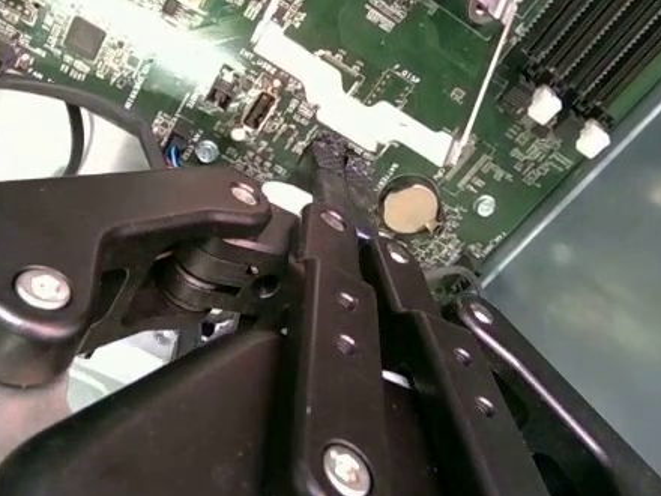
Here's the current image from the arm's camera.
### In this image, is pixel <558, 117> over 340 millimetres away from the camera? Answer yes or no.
no

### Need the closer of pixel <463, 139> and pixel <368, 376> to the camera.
Between pixel <463, 139> and pixel <368, 376>, the one that comes first in depth is pixel <368, 376>.

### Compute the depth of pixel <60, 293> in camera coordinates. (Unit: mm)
The camera is separated from pixel <60, 293> by 69 millimetres.

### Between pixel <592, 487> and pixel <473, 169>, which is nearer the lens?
For pixel <473, 169> versus pixel <592, 487>, closer to the camera is pixel <592, 487>.

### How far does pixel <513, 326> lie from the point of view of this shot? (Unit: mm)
The camera is separated from pixel <513, 326> by 126 millimetres.

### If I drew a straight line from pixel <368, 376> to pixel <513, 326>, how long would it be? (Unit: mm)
The real-world distance between pixel <368, 376> and pixel <513, 326> is approximately 56 millimetres.

